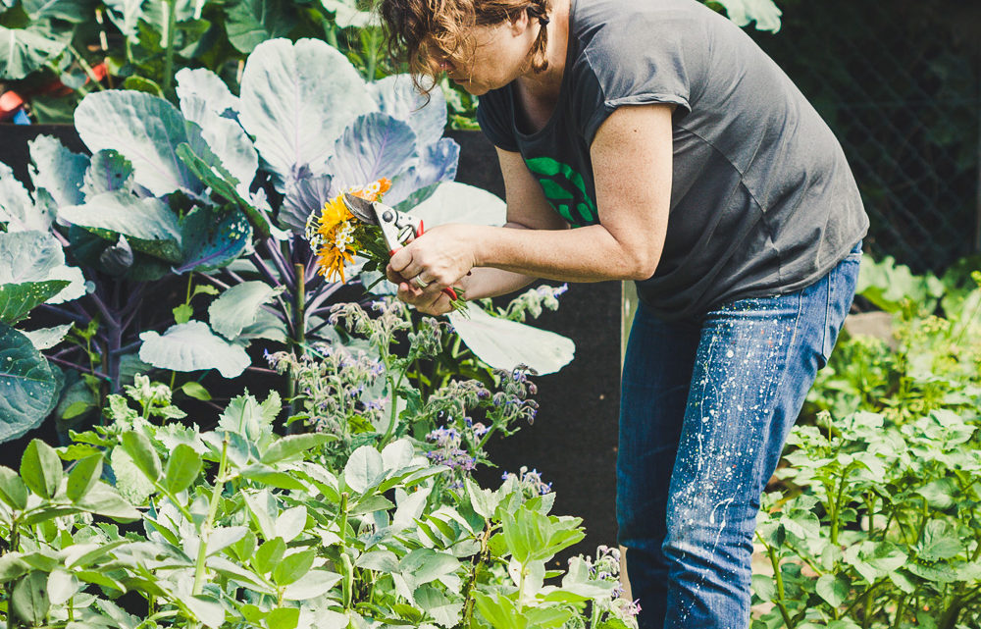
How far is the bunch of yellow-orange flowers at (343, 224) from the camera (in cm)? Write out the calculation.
Edges: (382, 178), (332, 282)
Real span ≈ 17.2 cm
Span in the image = √((382 - 332)² + (282 - 178)²) = 115 px
Focal length ≈ 2370 px
Distance from the camera = focal length × real span / span in the image = 2370 × 17.2 / 115 = 354.5 cm
